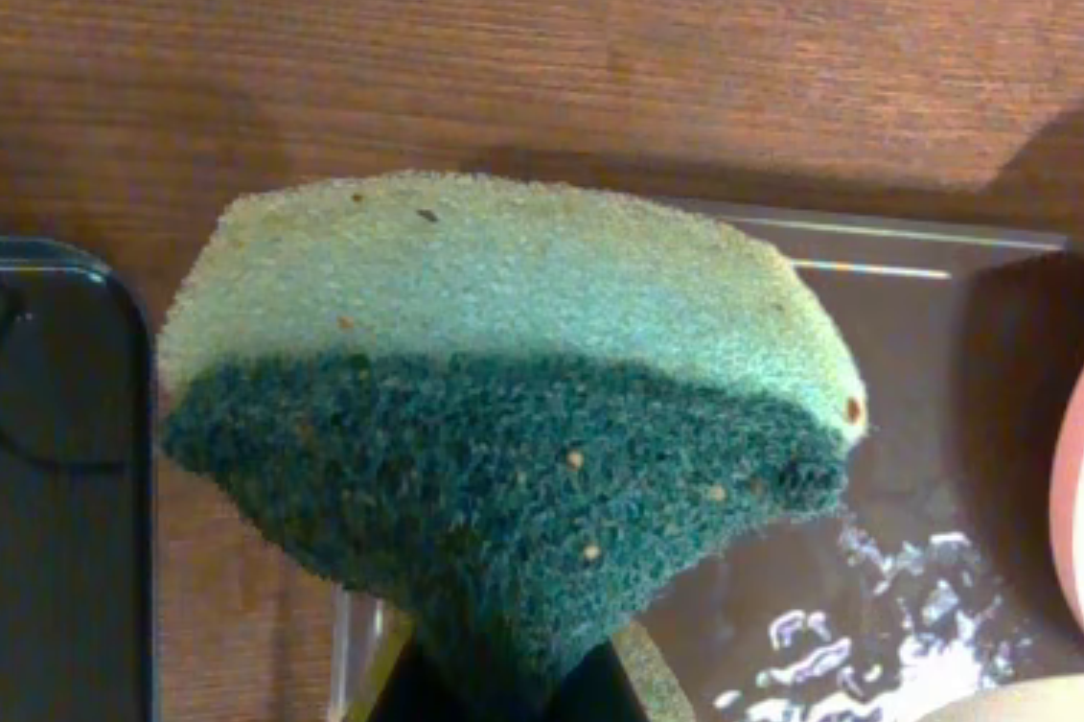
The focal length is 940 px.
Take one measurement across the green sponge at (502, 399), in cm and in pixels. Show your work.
Actual size ≈ 4.1 cm
Edges: (373, 593), (637, 199)
Size in the image = √((637 - 373)² + (593 - 199)²) = 474 px
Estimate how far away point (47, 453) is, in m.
0.240
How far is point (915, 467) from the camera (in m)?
0.305
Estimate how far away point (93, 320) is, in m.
0.240
